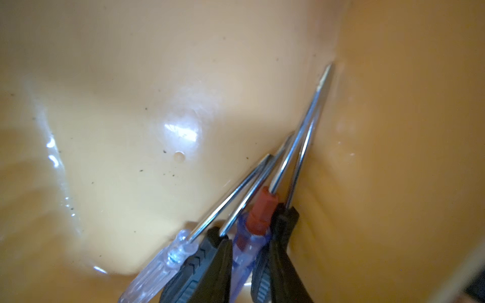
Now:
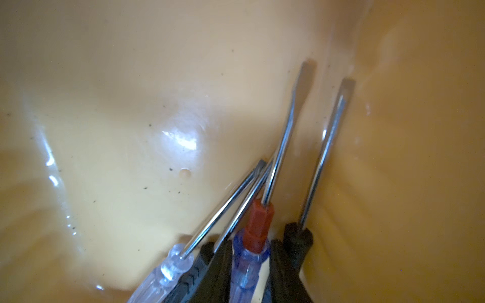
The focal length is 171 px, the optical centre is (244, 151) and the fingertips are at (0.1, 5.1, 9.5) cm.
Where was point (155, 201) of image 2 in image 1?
[150, 183]
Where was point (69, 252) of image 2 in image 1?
[68, 233]
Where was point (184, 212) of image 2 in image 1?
[178, 195]
